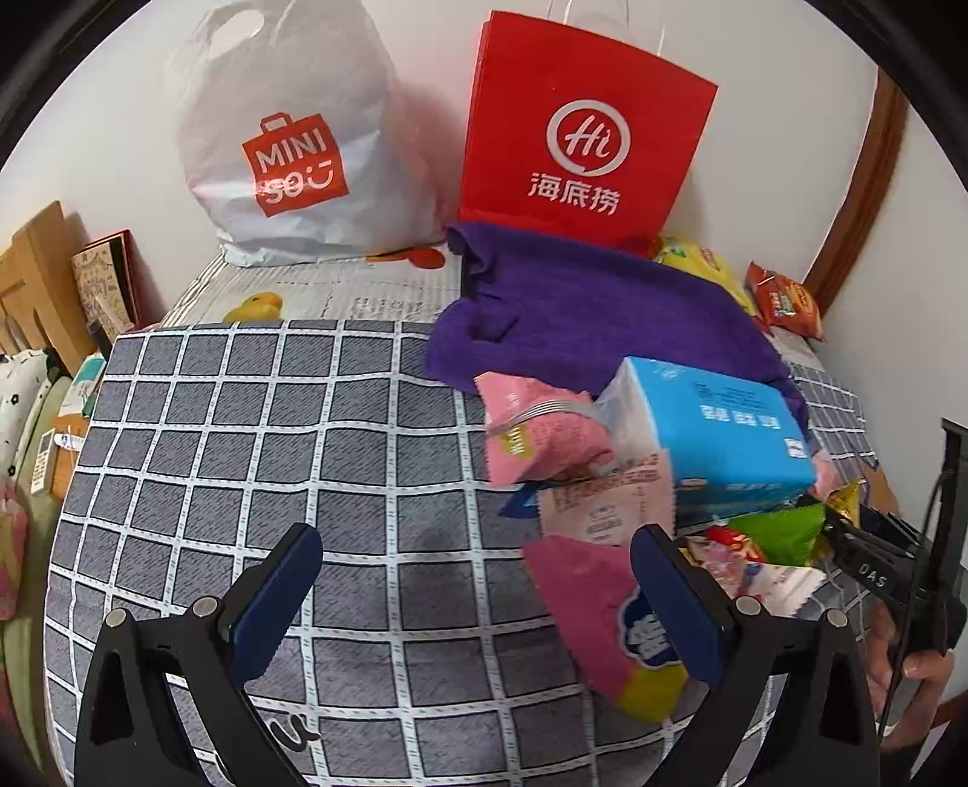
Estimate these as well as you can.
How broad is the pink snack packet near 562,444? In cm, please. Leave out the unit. 5.4
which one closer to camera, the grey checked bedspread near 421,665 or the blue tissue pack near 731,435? grey checked bedspread
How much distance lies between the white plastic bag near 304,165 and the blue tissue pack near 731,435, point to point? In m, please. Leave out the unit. 0.385
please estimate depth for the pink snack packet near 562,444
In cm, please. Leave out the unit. 17.0
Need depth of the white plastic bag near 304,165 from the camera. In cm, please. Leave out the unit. 24.4
